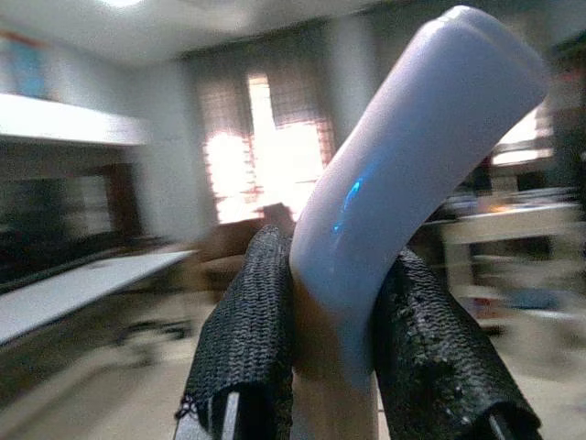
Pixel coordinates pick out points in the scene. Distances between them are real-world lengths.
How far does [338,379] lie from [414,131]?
54mm

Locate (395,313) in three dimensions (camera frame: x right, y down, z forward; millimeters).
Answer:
(18, 17, 67)

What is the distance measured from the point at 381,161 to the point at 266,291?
3.2 cm

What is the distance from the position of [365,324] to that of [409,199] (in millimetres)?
26

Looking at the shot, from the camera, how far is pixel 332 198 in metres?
0.072

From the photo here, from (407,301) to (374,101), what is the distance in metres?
0.039

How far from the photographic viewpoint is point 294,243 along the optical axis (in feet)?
0.262

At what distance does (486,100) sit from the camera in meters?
0.066

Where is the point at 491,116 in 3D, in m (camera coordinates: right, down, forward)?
(0.036, -0.018, 0.067)

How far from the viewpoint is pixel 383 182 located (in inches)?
2.71

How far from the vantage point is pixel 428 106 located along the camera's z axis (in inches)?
2.61

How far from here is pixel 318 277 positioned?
0.073m

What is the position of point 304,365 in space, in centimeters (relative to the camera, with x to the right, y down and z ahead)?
(0.2, 3.3, 8.2)

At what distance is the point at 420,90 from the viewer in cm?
6.6

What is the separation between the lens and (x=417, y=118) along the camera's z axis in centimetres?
6.7

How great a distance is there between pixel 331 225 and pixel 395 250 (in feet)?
0.043

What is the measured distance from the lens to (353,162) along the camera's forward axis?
71 millimetres
